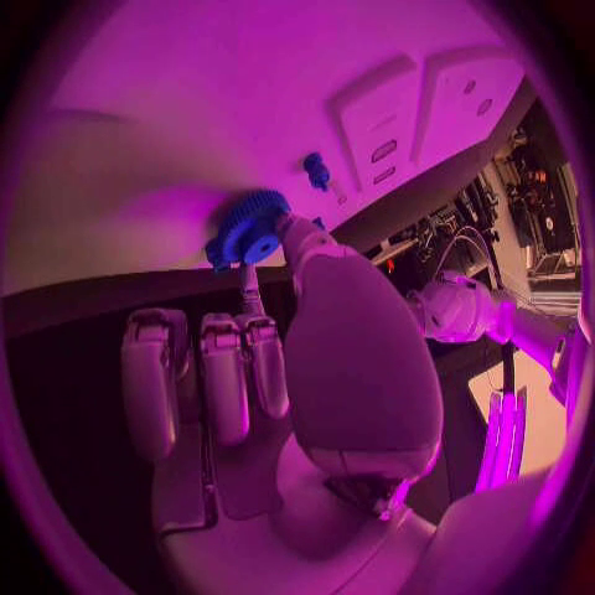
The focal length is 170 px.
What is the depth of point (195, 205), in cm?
9.2
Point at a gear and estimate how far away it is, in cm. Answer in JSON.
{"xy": [252, 229], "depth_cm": 12.0}
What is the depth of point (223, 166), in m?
0.08
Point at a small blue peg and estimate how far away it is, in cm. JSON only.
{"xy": [317, 167], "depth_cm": 10.0}
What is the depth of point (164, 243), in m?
0.10
